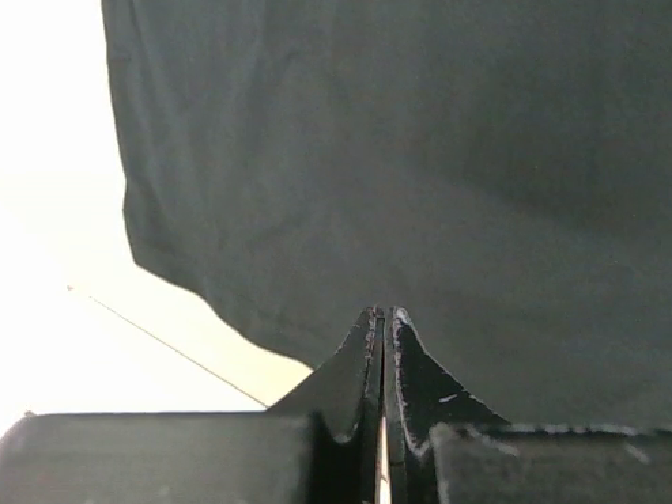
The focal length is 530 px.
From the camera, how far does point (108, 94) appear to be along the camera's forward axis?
0.319m

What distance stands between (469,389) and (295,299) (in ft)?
0.319

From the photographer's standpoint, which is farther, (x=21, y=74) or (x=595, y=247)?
(x=21, y=74)

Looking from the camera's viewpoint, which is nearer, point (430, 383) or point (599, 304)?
point (430, 383)

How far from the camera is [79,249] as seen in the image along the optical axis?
0.437 m

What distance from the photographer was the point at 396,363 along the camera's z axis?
0.102 meters

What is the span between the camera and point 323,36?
0.645 feet

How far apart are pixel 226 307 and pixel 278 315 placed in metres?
0.043

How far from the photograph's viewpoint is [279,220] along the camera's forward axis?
0.824ft

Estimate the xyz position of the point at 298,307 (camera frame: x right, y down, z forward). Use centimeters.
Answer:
(-1.8, 2.8, 26.5)

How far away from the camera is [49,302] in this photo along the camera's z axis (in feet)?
1.515

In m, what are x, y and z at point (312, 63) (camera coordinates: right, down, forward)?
(-0.009, -0.072, 0.205)

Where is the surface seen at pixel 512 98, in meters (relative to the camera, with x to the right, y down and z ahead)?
(0.054, -0.047, 0.159)

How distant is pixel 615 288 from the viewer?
15.8 centimetres

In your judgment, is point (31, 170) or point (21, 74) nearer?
point (21, 74)

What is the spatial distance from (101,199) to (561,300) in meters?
0.316

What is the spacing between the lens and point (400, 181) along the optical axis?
198 millimetres

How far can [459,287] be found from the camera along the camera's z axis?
197 mm

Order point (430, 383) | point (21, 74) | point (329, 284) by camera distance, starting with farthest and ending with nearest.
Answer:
point (21, 74) > point (329, 284) > point (430, 383)

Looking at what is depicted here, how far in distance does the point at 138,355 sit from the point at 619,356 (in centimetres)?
32.8

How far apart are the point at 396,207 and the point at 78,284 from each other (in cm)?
36.2

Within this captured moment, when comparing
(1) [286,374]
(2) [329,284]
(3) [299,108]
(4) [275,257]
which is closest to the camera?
(3) [299,108]

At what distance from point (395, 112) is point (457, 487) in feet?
0.559
